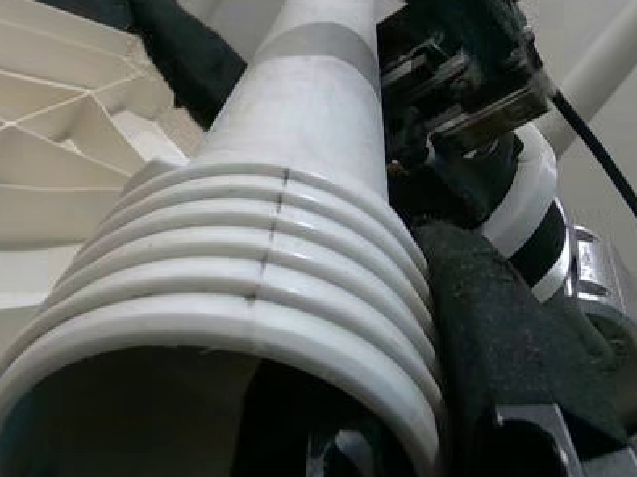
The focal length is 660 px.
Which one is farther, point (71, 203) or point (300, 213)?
point (71, 203)

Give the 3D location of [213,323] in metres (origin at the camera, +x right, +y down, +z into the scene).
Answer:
(-0.009, 0.007, 0.056)

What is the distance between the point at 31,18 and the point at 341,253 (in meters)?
0.44

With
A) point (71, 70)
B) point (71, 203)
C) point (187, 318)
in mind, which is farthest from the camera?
point (71, 70)

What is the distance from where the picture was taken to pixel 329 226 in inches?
2.57

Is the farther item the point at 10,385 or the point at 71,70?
the point at 71,70

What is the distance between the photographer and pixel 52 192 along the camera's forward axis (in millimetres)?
300

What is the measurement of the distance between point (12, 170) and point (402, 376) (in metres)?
0.31

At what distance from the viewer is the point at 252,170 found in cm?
7.1

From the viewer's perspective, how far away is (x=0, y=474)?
0.07 metres

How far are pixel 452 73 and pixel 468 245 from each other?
0.291 ft

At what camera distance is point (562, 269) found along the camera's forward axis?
0.22 meters

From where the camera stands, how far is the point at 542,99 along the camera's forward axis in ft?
0.49

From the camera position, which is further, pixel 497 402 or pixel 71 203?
pixel 71 203

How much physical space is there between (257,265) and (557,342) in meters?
0.03

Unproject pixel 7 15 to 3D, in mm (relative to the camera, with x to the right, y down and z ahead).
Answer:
(-196, -141, 412)

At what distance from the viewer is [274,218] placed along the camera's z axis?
64 millimetres

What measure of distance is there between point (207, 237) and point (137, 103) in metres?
0.46

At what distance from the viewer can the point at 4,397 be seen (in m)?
0.06

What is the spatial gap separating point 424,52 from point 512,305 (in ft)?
0.40

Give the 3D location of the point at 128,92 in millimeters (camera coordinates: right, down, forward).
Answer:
(-138, -108, 479)

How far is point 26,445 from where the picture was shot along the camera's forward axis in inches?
2.74

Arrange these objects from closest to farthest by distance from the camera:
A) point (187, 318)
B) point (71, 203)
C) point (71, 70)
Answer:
point (187, 318)
point (71, 203)
point (71, 70)
